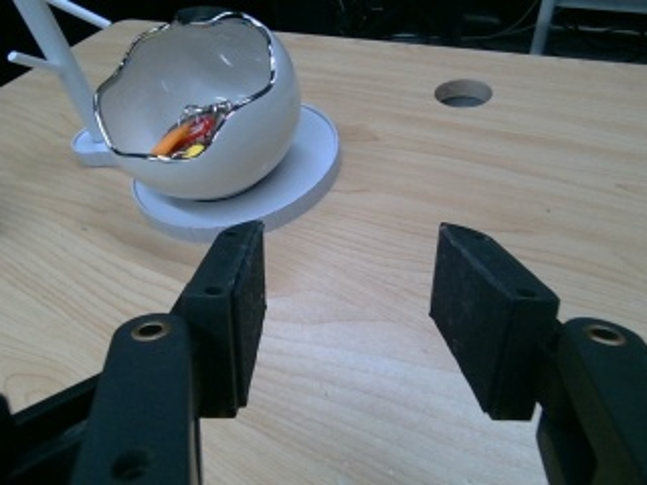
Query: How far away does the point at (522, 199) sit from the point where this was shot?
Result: I'd estimate 29.7 centimeters.
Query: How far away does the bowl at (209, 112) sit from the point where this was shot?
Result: I'd estimate 35.6 centimeters.
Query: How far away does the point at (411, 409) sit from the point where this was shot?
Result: I'd estimate 21.3 centimeters.
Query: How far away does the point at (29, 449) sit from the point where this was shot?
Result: I'd estimate 6.1 centimeters.
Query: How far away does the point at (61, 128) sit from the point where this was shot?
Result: I'd estimate 45.2 centimeters.
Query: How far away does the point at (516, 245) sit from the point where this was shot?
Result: I'd estimate 27.1 centimeters.
